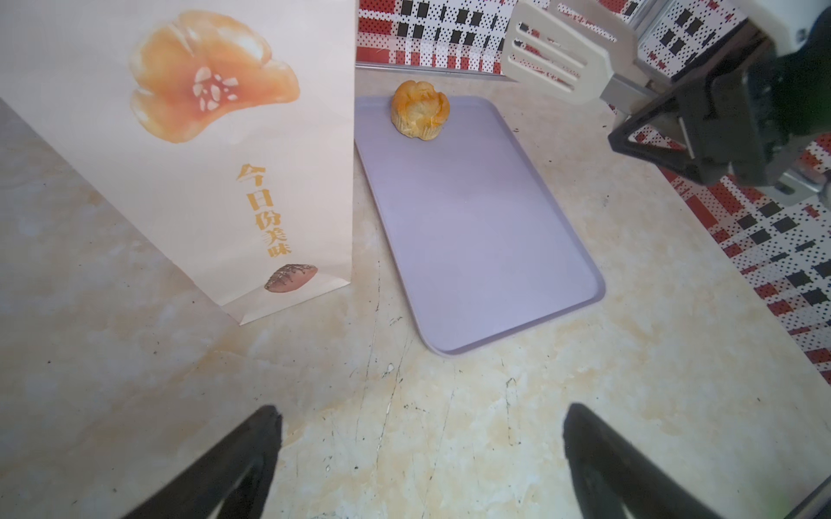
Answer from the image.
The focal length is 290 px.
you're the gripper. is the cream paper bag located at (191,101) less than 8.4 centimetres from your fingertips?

no

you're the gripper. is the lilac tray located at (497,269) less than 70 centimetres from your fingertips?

yes

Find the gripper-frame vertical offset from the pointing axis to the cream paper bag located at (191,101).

up: 8.7 centimetres

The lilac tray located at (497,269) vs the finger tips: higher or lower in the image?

higher

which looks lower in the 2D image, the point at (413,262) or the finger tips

the finger tips

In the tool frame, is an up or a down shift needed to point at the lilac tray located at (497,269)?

down

